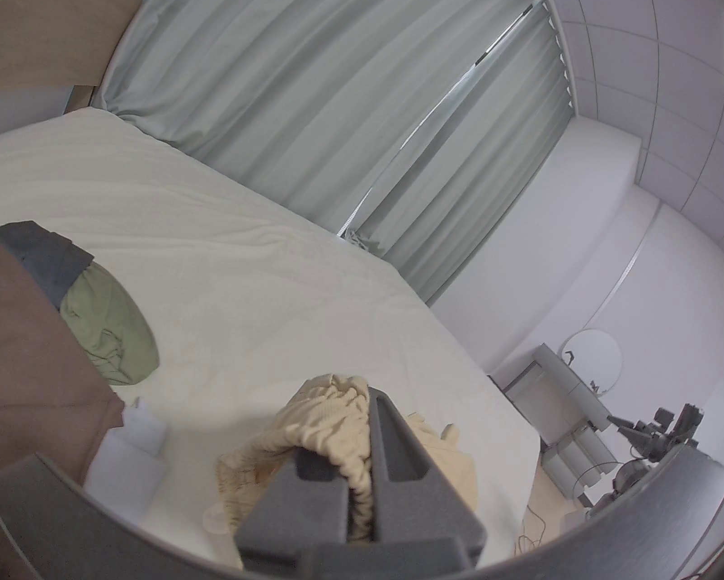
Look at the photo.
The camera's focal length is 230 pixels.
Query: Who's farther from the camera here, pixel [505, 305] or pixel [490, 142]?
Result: pixel [505, 305]
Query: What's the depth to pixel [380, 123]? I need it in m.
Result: 1.03
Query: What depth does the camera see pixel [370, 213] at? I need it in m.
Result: 1.42
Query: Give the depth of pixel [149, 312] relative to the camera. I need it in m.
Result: 0.24
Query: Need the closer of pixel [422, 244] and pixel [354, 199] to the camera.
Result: pixel [354, 199]
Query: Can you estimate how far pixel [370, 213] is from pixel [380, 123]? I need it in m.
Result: 0.54
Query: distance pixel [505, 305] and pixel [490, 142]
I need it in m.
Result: 1.41
